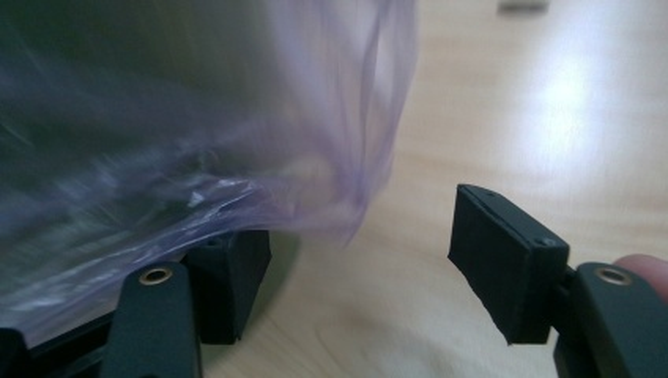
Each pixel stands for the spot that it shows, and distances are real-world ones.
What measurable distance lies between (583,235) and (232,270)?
15.9 cm

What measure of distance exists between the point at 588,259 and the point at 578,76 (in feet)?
0.544

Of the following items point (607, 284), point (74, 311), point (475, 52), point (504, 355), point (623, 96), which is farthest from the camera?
point (475, 52)

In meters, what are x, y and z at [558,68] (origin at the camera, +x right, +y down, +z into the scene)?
(0.172, -0.092, 0.259)

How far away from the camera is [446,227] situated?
6.64 inches

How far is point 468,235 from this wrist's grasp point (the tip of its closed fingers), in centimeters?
3.5

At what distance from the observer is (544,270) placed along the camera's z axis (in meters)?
0.069

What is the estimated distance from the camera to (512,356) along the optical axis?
0.406ft

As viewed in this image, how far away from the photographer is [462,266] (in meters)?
0.095

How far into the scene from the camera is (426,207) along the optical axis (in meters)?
0.180

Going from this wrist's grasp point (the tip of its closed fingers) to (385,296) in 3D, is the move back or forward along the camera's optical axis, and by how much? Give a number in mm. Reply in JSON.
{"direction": "forward", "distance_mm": 35}

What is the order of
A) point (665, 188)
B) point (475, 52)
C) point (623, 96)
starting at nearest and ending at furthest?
point (665, 188) < point (623, 96) < point (475, 52)

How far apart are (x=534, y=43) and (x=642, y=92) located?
0.320 feet

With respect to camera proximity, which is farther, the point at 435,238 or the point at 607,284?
the point at 435,238

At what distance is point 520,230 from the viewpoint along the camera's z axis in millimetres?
74

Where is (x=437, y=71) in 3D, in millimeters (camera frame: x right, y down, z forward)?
(85, -96, 280)

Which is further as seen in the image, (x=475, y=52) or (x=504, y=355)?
(x=475, y=52)

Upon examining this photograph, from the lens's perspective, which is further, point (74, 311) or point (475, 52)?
point (475, 52)

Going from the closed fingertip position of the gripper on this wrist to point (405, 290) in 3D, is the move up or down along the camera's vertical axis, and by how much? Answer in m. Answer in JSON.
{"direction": "down", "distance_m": 0.038}

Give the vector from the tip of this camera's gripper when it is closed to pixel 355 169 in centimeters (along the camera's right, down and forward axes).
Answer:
(0.4, -1.8, 9.4)

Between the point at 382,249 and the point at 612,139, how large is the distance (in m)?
0.153

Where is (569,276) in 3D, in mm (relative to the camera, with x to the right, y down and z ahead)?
(48, 18, 69)

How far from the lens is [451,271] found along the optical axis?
0.151 metres

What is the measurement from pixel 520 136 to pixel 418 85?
90mm

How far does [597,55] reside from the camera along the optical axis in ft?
0.866

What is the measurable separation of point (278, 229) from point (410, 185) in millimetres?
77

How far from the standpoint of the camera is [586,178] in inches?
7.02
